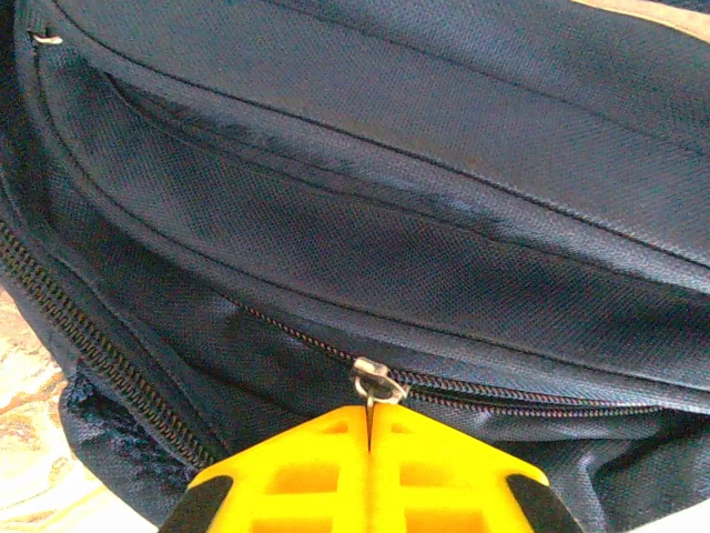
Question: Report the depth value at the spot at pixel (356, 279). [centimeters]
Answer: 9.8 centimetres.

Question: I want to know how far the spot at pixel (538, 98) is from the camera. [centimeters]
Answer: 9.8 centimetres or so.

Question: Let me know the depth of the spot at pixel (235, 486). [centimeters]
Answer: Its depth is about 6.0 centimetres.

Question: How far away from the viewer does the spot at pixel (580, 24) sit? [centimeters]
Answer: Somewhere near 9.8 centimetres.

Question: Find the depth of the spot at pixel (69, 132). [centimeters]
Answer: Depth: 10.3 centimetres.

